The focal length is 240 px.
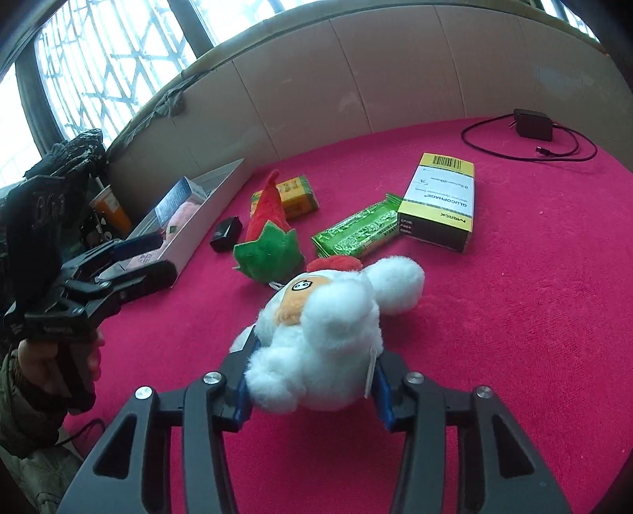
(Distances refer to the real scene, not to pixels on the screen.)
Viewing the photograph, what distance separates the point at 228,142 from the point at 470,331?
53.7cm

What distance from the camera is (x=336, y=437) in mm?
108

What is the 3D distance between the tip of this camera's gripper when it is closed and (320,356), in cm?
5.1

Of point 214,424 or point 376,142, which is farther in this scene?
point 376,142

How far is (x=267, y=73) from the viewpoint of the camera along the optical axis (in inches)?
13.45

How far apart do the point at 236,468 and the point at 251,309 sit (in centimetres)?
12.8

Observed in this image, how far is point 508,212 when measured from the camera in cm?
16.1

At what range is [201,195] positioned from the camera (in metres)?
0.35

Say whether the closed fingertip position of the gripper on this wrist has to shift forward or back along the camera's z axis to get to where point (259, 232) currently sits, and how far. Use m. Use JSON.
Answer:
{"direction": "forward", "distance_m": 0.064}

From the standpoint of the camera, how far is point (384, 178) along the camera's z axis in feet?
0.89

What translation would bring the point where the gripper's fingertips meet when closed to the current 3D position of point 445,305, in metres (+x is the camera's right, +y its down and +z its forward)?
(0.082, -0.013, 0.007)

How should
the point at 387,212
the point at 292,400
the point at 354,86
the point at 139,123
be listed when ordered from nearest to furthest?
the point at 292,400
the point at 387,212
the point at 354,86
the point at 139,123

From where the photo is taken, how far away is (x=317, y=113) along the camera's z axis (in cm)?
39.5

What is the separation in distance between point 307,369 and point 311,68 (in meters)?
0.47

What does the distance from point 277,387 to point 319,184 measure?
0.29 meters

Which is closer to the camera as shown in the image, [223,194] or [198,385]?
[198,385]

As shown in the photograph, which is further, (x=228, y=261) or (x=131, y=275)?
(x=228, y=261)

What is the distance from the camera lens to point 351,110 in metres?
0.38

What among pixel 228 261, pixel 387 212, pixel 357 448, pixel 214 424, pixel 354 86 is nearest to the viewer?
pixel 214 424

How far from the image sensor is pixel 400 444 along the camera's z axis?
9.3 centimetres

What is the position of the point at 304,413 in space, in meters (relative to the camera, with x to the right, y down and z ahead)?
(-0.005, 0.084, 0.123)

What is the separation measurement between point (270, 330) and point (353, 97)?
0.44 meters

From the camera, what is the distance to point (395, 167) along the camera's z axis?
0.914 ft

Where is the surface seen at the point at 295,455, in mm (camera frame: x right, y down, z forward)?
(-10, 103, 105)

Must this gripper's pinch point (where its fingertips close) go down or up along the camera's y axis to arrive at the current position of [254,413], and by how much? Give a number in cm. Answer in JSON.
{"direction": "down", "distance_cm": 5.5}

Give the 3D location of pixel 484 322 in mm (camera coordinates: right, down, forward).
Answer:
(101, 32, 116)

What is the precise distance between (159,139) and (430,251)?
0.63 meters
